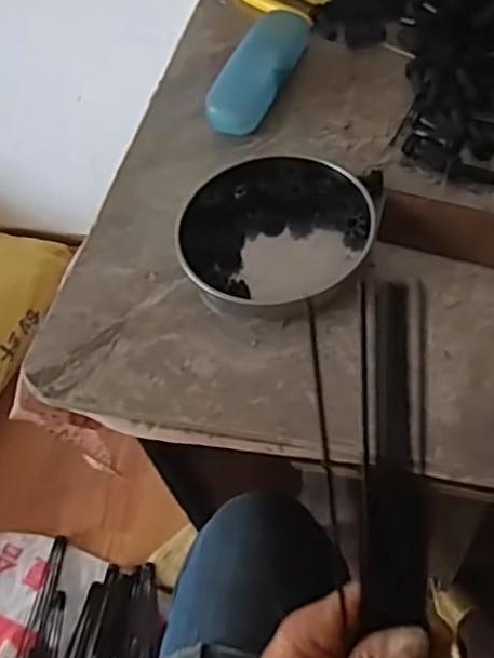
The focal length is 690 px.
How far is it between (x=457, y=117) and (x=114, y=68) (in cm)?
122.6

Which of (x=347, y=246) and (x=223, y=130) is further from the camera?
(x=223, y=130)

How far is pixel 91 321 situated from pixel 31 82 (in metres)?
1.31

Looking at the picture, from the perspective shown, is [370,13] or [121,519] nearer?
[370,13]

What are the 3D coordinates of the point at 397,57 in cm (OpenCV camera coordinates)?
(13.7, -24.8, 60.1)

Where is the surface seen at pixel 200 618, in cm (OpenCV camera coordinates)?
(-3.5, 22.4, 55.4)

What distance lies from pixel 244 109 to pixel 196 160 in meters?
0.06

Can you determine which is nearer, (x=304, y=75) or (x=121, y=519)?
(x=304, y=75)

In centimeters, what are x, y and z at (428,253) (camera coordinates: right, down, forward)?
(13.2, -5.5, 48.5)

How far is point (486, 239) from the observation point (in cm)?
46.8

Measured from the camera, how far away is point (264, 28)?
613 millimetres

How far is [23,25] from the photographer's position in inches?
58.98

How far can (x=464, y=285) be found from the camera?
1.527 ft

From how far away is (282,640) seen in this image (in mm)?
345

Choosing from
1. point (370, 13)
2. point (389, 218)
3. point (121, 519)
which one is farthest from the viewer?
point (121, 519)

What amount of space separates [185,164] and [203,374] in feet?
0.68

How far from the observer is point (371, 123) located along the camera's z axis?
0.56 metres

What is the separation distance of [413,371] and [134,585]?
0.99 metres

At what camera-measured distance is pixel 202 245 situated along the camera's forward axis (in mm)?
497

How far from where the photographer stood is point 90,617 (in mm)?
1141

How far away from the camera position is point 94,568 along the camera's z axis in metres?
1.20

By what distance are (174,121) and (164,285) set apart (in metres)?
0.18

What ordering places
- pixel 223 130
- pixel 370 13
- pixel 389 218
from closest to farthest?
pixel 389 218 < pixel 223 130 < pixel 370 13
